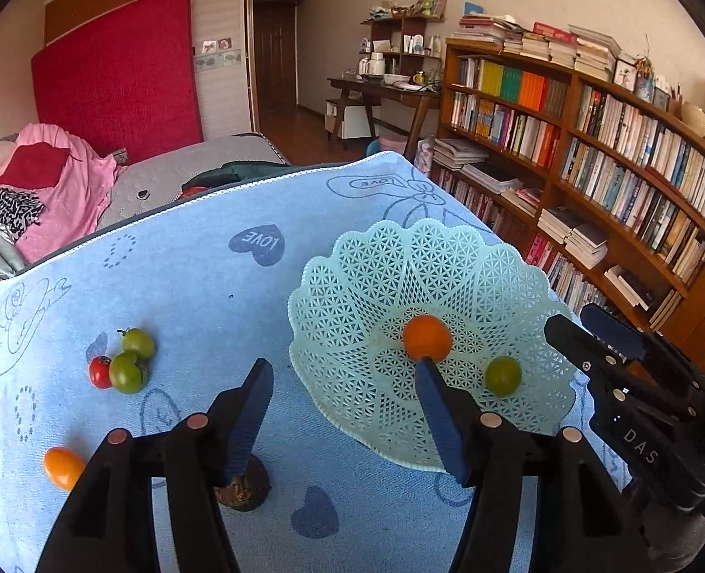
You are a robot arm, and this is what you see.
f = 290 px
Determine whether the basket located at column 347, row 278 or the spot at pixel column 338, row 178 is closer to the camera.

the basket located at column 347, row 278

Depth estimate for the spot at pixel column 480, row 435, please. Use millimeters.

69mm

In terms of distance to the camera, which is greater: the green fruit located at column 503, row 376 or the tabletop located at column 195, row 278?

the tabletop

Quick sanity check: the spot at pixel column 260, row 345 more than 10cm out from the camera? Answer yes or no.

yes

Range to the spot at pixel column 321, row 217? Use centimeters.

35.2cm

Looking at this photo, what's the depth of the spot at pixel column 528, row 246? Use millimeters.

1278mm

